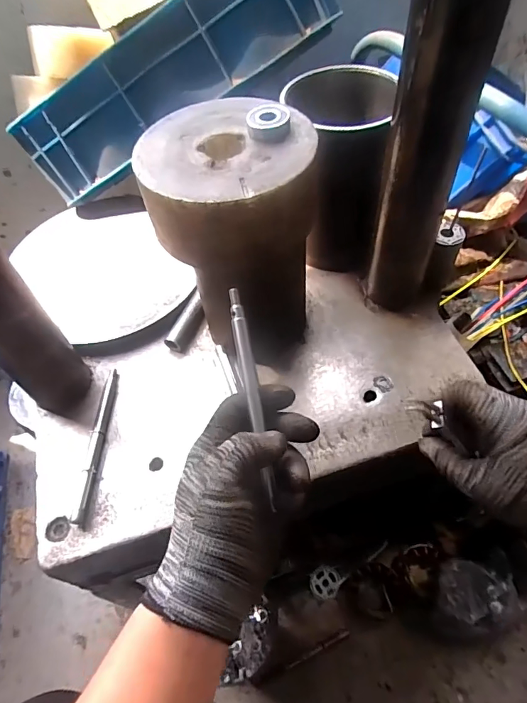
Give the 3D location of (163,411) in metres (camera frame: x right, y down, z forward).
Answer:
(-0.106, 0.063, 0.474)

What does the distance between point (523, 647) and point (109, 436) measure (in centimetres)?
70.7

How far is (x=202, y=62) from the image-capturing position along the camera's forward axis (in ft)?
1.797

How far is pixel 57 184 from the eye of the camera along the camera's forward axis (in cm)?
60.9

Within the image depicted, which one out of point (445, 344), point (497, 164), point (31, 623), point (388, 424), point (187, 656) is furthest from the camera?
point (31, 623)

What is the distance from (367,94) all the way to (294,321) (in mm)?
274

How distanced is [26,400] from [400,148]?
0.452 metres

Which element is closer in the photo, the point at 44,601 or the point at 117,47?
the point at 117,47

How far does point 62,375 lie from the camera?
0.456 metres

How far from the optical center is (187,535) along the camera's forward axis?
0.270 metres

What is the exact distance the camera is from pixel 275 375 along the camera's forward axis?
481 millimetres

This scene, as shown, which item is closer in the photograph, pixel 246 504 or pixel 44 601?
pixel 246 504

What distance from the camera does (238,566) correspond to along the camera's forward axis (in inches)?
10.78

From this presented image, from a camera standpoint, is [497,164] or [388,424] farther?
[497,164]

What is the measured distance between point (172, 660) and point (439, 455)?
0.822 feet

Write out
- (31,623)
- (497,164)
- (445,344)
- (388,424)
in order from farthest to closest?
1. (31,623)
2. (497,164)
3. (445,344)
4. (388,424)

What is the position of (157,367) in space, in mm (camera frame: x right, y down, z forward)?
(-120, 18, 505)

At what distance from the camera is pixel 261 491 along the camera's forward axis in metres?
0.295

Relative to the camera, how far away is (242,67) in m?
0.557

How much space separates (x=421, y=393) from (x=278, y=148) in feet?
0.896

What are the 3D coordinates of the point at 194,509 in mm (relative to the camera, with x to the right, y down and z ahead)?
(-42, 96, 272)

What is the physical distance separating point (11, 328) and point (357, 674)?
691 millimetres

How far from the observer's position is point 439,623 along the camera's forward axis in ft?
2.293
